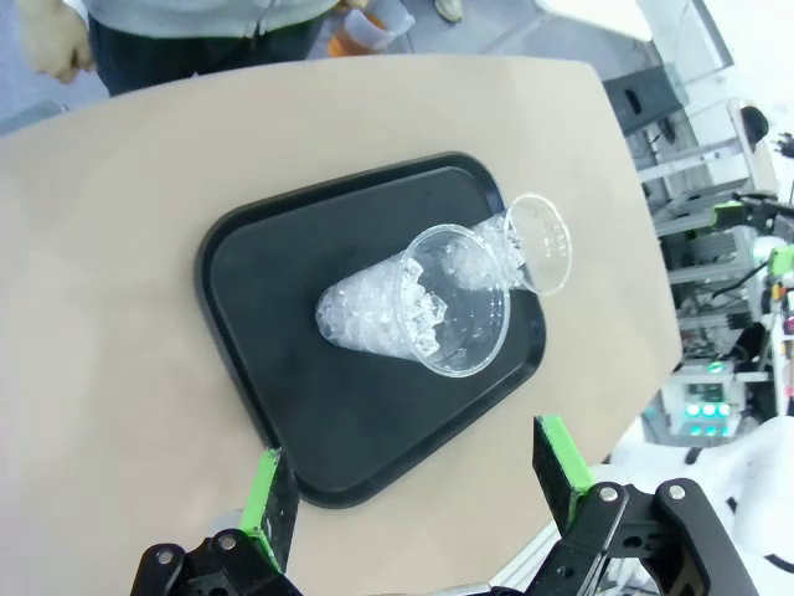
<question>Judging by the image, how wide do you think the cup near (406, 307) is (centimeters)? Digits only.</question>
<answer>10.9</answer>
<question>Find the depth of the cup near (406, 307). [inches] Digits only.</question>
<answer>9.8</answer>
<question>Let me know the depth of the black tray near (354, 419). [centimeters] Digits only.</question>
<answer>38.8</answer>
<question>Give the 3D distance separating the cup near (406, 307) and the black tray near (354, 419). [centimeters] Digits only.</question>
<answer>17.7</answer>
